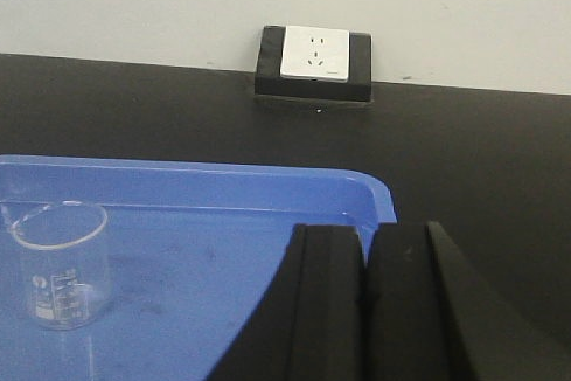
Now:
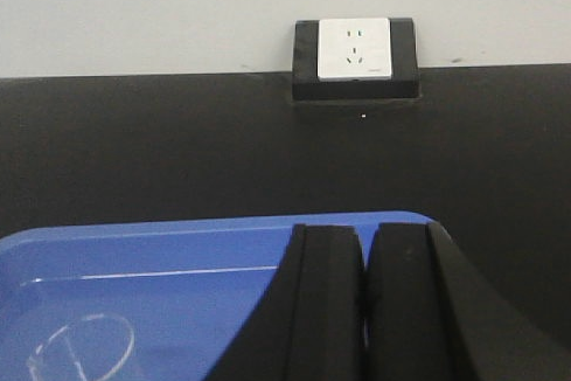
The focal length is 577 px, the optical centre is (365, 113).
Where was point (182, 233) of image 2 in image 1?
[150, 167]
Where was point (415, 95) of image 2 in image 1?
[367, 99]
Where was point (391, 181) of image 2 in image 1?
[341, 158]
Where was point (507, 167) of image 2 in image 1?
[444, 157]
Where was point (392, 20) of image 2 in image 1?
[352, 33]
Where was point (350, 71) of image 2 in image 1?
[310, 72]
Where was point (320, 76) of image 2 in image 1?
[282, 73]
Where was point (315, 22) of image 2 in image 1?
[282, 28]
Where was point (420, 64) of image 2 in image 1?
[374, 77]
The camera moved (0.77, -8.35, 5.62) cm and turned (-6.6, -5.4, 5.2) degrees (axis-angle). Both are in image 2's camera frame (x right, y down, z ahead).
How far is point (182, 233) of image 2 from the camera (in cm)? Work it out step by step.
Same point in image 1: (150, 167)
Lens distortion: small
With the camera's turn undone = (150, 167) rotated by (6.6, 5.4, -5.2) degrees = (214, 116)
Shift in y = 116 - 233 = -117 px
Pixels from centre = 116 - 113 = 3 px
Depth = (focal length * move down - pixels from centre * move ahead) / shift = (577 * (-8.35) - 3 * 5.62) / (-117) = (-4817.95 - 16.86) / (-117) = -4834.81 / (-117) = 41.3 cm
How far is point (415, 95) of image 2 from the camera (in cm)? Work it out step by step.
Same point in image 1: (367, 99)
Lens distortion: small
With the camera's turn undone = (367, 99) rotated by (6.6, 5.4, -5.2) degrees = (417, 29)
Shift in y = 29 - 95 = -66 px
Pixels from centre = 29 - 113 = -84 px
Depth = (focal length * move down - pixels from centre * move ahead) / shift = (577 * (-8.35) - (-84) * 5.62) / (-66) = (-4817.95 - (-472.08)) / (-66) = -4345.87 / (-66) = 65.8 cm
